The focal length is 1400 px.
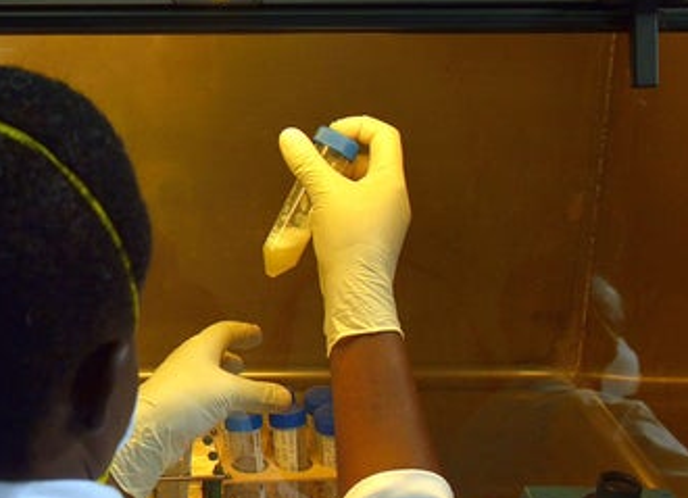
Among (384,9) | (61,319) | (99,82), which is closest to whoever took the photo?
(61,319)

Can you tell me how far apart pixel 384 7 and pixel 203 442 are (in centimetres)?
52

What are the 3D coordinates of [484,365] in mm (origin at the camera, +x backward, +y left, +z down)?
(-1743, -172, 144)

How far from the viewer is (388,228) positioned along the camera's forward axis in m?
1.36

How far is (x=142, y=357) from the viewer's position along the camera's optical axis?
5.21ft

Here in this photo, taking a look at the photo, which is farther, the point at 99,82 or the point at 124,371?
the point at 99,82

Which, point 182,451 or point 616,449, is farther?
point 616,449

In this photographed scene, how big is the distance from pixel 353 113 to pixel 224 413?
0.39 m

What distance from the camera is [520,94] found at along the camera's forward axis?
1.70 metres

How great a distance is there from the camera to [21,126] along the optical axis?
28.1 inches

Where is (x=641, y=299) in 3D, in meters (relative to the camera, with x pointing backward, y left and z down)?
(-1.77, -0.36, 0.06)

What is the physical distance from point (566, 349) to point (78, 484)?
1105 mm

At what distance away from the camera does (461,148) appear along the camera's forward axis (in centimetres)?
167

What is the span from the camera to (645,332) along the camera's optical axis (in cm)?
176

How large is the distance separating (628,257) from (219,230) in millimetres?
524

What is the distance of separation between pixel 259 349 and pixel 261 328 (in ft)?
0.09

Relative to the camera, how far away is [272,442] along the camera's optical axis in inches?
58.9

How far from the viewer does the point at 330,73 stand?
61.6 inches

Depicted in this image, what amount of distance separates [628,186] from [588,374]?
235mm

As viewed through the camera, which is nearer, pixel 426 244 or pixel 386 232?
pixel 386 232

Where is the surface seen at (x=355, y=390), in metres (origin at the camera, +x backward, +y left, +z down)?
(-1.25, -0.01, 0.13)

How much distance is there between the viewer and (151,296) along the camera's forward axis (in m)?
1.61

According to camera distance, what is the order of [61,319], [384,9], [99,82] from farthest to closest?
[99,82] → [384,9] → [61,319]
